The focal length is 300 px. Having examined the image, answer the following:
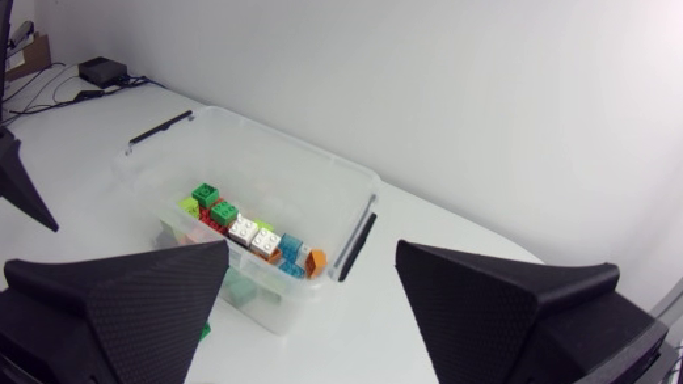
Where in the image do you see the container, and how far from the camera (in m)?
[262, 136], 0.384 m

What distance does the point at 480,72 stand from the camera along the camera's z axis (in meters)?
0.476

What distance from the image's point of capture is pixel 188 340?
0.236 ft

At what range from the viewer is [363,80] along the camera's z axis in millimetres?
574

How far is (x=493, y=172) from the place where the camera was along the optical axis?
56.4cm

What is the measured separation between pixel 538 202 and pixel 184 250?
0.672 meters

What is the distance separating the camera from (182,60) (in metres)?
0.722

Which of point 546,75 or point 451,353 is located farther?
point 546,75

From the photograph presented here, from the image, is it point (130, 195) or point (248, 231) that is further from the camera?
point (130, 195)

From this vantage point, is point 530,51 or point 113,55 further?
point 113,55

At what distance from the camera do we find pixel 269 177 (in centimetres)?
41.0

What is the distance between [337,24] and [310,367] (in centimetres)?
59.0

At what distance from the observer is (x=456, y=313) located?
0.070 m

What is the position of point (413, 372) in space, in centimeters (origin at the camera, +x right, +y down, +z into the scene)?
(10.1, 24.4, 34.1)

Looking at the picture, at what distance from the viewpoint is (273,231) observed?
1.435 ft

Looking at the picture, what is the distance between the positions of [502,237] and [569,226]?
0.176 meters

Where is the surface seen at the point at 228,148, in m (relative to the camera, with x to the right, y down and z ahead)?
(-0.165, -0.062, 0.412)

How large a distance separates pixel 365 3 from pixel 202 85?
20.34 inches
